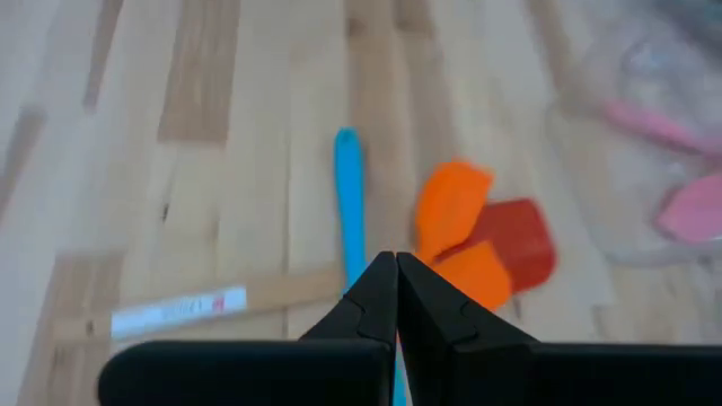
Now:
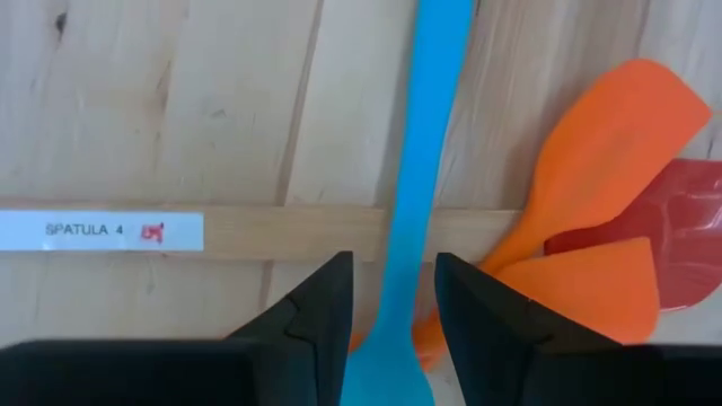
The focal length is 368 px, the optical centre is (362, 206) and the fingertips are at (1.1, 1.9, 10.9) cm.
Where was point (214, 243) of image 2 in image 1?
[253, 300]
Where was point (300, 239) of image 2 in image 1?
[301, 287]
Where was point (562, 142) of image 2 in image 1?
[425, 205]
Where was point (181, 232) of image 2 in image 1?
[233, 299]
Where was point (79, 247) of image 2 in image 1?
[179, 318]
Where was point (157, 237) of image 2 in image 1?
[220, 304]
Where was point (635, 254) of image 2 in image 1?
[484, 249]
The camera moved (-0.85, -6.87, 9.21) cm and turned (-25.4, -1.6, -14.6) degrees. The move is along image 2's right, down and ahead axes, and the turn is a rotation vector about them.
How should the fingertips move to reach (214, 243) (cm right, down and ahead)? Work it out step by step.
In image 1: (253, 300)
Lens distortion: small
Corrected for the turn = (253, 300) rotated by (25.4, 1.6, 14.6) degrees = (265, 106)
Parallax in y = 106 - 243 = -137 px
Pixels from centre = 106 - 206 = -100 px
Depth = (focal length * move down - pixels from centre * move ahead) / parallax = (368 * (-6.87) - (-100) * 9.21) / (-137) = (-2528.16 - (-921)) / (-137) = -1607.16 / (-137) = 11.7 cm
Right of the camera = (x - centre x) * depth / focal length = (214 - 362) * 11.7 / 368 = -4.7 cm
Down from the camera = (y - centre y) * depth / focal length = (243 - 206) * 11.7 / 368 = 1.2 cm
Offset = (right, down, depth) - fingertips = (-4.7, 1.2, 11.7) - (1.1, 1.9, 10.9) = (-5.8, -0.7, 0.8) cm
Is that point where the fingertips would close? no
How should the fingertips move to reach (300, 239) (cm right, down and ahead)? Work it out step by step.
In image 1: (301, 287)
Lens distortion: small
Corrected for the turn = (301, 287) rotated by (25.4, 1.6, 14.6) degrees = (314, 106)
Parallax in y = 106 - 239 = -133 px
Pixels from centre = 106 - 206 = -100 px
Depth = (focal length * move down - pixels from centre * move ahead) / parallax = (368 * (-6.87) - (-100) * 9.21) / (-133) = (-2528.16 - (-921)) / (-133) = -1607.16 / (-133) = 12.1 cm
Right of the camera = (x - centre x) * depth / focal length = (300 - 362) * 12.1 / 368 = -2.0 cm
Down from the camera = (y - centre y) * depth / focal length = (239 - 206) * 12.1 / 368 = 1.1 cm
Offset = (right, down, depth) - fingertips = (-2.0, 1.1, 12.1) - (1.1, 1.9, 10.9) = (-3.1, -0.8, 1.2) cm
Is that point where the fingertips would close? maybe
